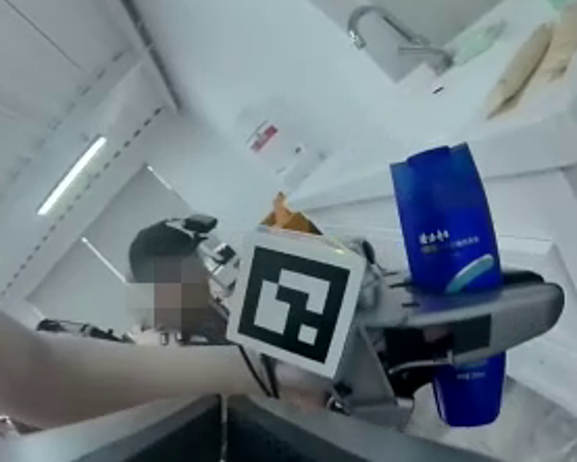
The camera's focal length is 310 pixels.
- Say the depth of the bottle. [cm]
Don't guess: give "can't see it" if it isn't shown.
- roughly 19 cm
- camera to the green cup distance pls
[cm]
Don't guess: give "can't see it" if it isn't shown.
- can't see it
